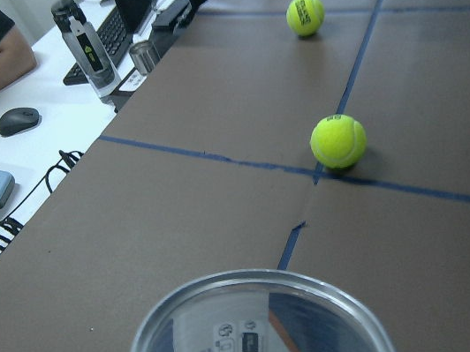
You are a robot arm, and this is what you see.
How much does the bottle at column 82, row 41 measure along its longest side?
Approximately 21.4 cm.
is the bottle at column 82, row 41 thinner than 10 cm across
Yes.
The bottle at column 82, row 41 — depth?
Approximately 87.3 cm.
